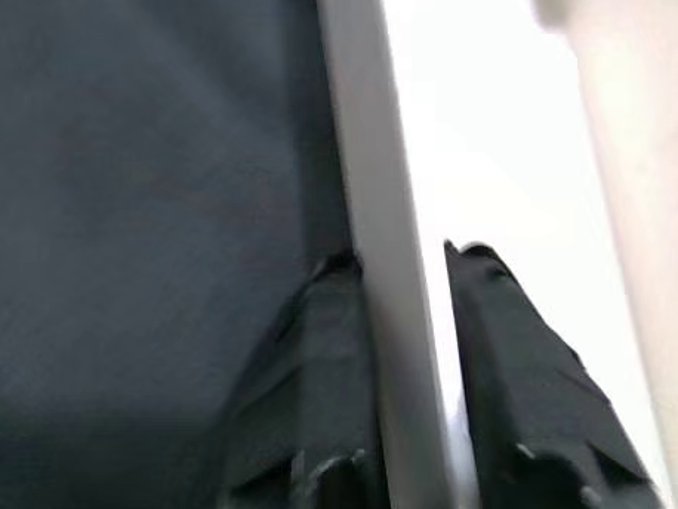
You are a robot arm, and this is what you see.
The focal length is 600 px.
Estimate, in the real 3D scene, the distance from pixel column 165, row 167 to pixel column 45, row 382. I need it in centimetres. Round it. About 4 centimeters
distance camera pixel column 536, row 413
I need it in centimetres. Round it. About 6 centimeters
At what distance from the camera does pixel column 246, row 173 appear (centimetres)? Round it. About 11 centimeters
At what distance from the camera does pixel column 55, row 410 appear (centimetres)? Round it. About 9 centimeters
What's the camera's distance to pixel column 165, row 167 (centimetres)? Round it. About 11 centimeters
